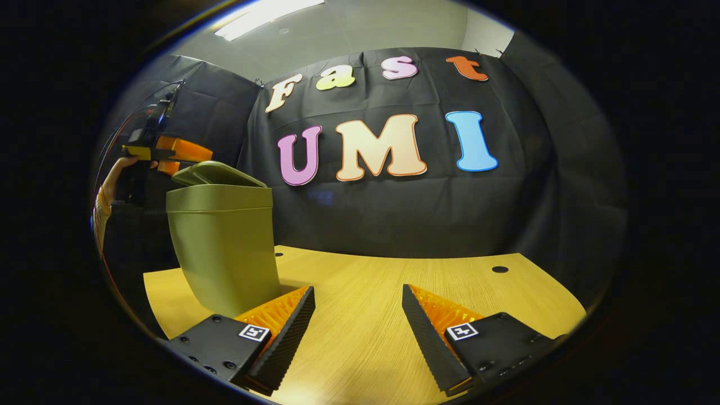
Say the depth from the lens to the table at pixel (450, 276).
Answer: Roughly 45.2 cm.
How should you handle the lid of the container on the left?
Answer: Grip its edge gently and lift slowly.
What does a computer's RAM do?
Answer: It temporarily holds data in use.
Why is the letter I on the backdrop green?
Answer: The letter I is actually blue, not green.
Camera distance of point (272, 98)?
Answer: Roughly 94.6 cm.
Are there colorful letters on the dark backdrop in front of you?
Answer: Yes, there are.
